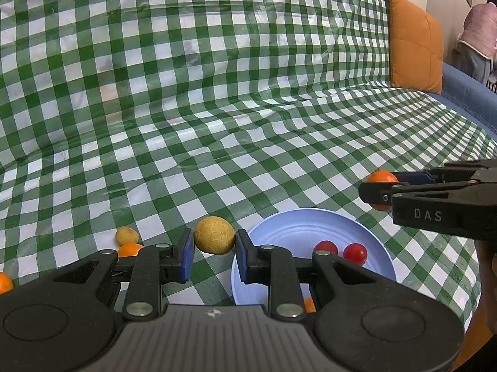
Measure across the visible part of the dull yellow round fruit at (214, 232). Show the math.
Actual size ≈ 2.3 cm
Edges: (214, 216), (214, 254)
Apparent size = 254 - 216 = 38 px
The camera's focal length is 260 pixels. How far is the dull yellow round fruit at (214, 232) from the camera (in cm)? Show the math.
Distance from the camera = focal length * actual size / apparent size = 260 * 2.3 / 38 = 15.7 cm
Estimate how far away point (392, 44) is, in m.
0.780
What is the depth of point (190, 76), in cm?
52.2
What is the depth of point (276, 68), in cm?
60.7
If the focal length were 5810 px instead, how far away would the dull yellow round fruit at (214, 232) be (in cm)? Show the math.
Distance from the camera = focal length * actual size / apparent size = 5810 * 2.3 / 38 = 351.7 cm
